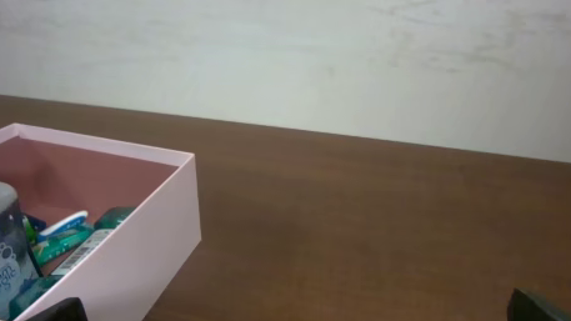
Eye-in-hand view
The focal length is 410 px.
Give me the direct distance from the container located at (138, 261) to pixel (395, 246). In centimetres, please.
Just about 23.7 cm.
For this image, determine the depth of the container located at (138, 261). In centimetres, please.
About 28.3 cm.
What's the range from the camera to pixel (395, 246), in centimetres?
39.2 cm from the camera.
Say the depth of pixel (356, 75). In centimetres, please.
58.7 cm from the camera.
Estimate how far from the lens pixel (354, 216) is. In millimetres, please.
Approximately 434 mm.
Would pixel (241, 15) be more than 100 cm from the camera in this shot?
Nope.
